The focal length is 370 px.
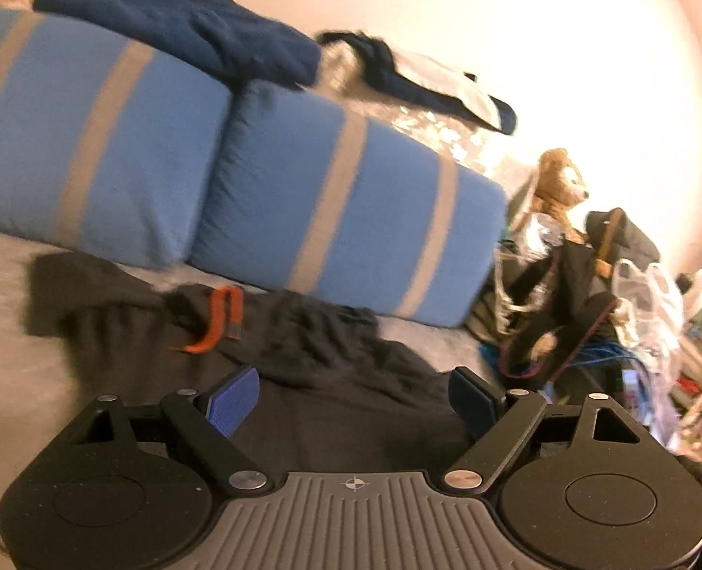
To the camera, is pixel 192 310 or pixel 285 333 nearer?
pixel 192 310

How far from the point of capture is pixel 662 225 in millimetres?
1191

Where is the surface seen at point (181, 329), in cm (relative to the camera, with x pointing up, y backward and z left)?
(-4.8, -36.8, 18.7)

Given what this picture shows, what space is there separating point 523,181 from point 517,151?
7.4 cm

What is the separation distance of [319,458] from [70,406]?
23.7 cm

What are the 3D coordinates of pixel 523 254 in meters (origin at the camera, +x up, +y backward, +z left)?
(0.065, -0.693, -0.356)

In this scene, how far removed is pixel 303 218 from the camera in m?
0.513

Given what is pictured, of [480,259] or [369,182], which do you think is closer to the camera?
[369,182]

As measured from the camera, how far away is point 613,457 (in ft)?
0.182

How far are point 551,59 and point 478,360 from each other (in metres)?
0.867

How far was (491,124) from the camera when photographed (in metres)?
0.659

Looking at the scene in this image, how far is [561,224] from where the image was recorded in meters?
0.779

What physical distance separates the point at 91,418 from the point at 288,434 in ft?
0.918

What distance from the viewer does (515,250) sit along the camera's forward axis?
70.5 cm

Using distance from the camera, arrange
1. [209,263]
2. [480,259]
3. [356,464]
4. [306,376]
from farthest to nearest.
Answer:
[480,259] > [209,263] > [306,376] > [356,464]

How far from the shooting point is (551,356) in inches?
23.46

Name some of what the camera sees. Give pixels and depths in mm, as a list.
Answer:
- teddy bear [559, 183]: 854 mm
- drawstring [216, 320]: 377 mm

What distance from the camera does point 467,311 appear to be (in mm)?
703
